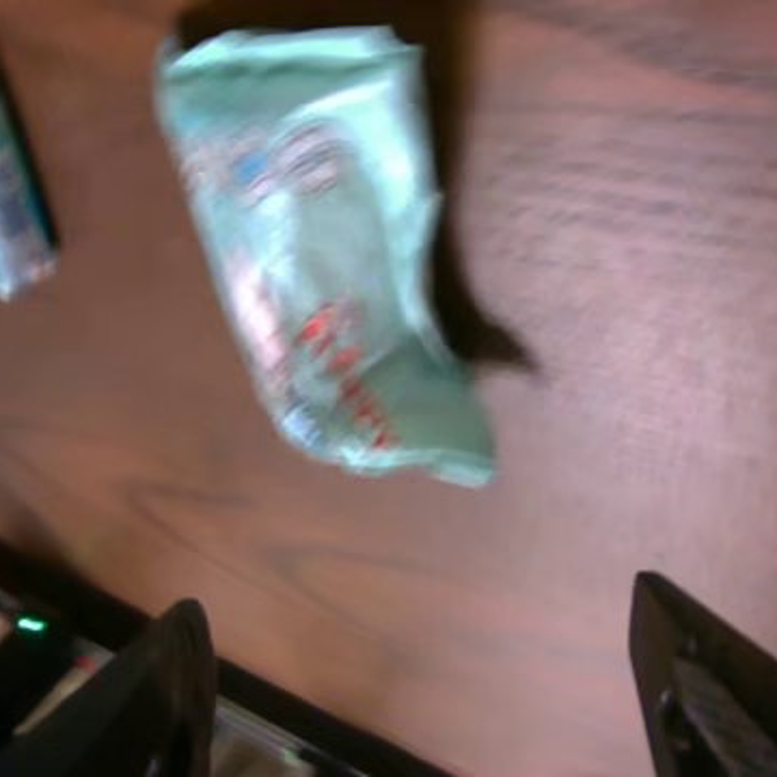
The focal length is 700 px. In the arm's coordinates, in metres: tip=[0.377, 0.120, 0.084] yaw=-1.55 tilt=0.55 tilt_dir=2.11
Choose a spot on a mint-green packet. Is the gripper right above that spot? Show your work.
Mint-green packet: pixel (288, 108)
Spot straight below the gripper: (594, 309)
Error right in the image ≈ -0.058 m
Error up in the image ≈ 0.044 m
Image right, in the arm's axes = (cos(yaw), sin(yaw)) = (cos(-1.55), sin(-1.55)) = (0.021, -1.000)
Image up, in the arm's axes = (-sin(yaw), cos(yaw)) = (1.000, 0.021)
Move = error right * image right + error up * image up = -0.058 * (0.021, -1.000) + 0.044 * (1.000, 0.021) = (0.043, 0.059) m
Target = tip + move = (0.377, 0.120) + (0.043, 0.059) = (0.420, 0.179) m
Distance to move = sqrt(0.043^2 + 0.059^2) = 0.073 m
Lined up (within 0.02 m)? 0.073 >= 0.02, so no
